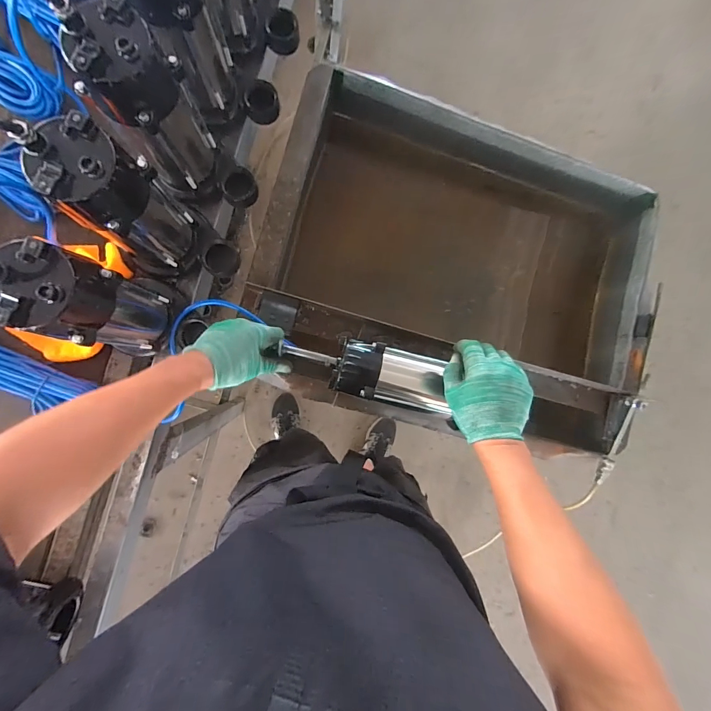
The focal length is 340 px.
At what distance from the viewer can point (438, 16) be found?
1.447 meters

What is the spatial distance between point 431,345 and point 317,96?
0.481 m

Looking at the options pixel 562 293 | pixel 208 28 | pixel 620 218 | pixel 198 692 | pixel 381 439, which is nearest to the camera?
pixel 198 692

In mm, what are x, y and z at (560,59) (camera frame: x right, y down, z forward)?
(923, -1332, 1550)

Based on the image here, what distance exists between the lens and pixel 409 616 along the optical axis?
0.849 feet

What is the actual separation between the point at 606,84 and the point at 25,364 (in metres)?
2.213

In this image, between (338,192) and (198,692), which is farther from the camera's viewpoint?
(338,192)

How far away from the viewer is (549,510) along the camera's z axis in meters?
0.371

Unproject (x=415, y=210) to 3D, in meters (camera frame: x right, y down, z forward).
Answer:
(0.141, -0.343, 0.812)

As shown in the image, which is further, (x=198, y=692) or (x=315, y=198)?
(x=315, y=198)

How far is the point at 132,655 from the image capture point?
0.641ft

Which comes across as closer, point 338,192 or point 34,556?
point 34,556

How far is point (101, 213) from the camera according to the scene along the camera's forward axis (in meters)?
0.374

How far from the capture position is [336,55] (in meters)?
1.357

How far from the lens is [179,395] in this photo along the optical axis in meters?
0.395

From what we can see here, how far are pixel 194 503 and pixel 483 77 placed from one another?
2034 millimetres

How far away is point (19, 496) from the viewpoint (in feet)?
0.873

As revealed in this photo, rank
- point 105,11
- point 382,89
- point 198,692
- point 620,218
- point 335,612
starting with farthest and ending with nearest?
1. point 620,218
2. point 382,89
3. point 105,11
4. point 335,612
5. point 198,692

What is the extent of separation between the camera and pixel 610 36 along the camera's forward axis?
155.5 centimetres

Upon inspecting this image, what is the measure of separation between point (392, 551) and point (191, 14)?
0.631 meters

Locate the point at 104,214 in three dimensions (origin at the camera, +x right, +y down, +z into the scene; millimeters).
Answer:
(-273, -153, 375)

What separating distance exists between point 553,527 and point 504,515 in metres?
0.051

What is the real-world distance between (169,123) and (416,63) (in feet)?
4.764
